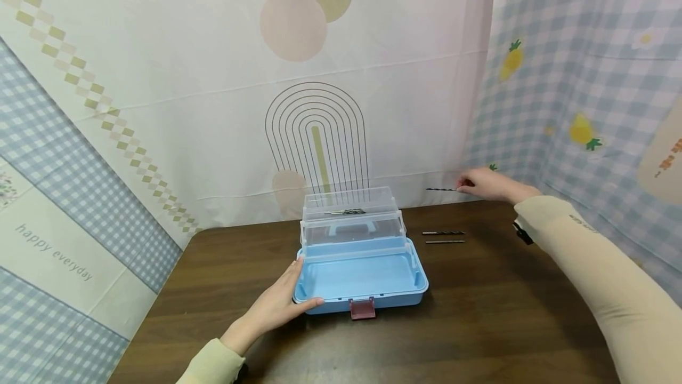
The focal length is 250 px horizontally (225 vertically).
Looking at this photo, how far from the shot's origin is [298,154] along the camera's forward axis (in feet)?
2.19

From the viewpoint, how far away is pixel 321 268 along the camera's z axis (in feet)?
2.08

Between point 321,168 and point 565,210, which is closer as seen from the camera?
point 565,210

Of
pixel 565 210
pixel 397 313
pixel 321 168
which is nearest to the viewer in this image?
pixel 565 210

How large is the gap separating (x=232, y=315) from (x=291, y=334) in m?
0.15

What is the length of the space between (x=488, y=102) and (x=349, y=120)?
1.082 feet

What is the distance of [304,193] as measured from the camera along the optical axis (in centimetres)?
73.7

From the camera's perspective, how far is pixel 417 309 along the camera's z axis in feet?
1.72

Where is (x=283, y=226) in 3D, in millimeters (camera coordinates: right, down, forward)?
(-171, 115, 780)

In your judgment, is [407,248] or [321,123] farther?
[321,123]

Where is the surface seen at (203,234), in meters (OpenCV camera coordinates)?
(-0.422, 0.145, 0.795)

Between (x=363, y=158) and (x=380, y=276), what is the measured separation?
333 millimetres

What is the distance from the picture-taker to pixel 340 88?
57.0 centimetres

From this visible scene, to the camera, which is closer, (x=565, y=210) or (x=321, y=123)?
(x=565, y=210)

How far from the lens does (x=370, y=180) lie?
0.73 metres

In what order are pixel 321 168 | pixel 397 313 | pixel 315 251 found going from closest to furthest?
1. pixel 397 313
2. pixel 315 251
3. pixel 321 168

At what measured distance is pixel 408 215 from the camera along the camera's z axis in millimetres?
757

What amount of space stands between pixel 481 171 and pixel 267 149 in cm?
49.4

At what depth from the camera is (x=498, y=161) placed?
0.69 meters

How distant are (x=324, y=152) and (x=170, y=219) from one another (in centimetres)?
49.3

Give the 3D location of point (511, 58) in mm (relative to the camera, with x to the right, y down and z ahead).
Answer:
(364, -312, 535)

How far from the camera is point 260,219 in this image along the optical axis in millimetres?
786

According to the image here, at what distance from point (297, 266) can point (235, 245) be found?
11.03 inches
